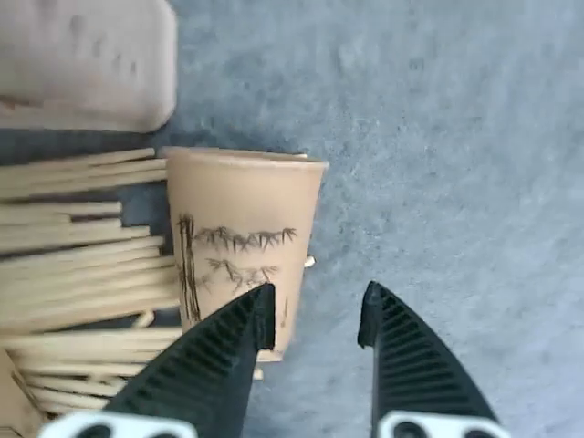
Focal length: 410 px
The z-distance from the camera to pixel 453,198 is 22.9 centimetres.
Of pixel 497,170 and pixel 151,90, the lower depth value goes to pixel 151,90.
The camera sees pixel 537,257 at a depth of 23.3 centimetres.
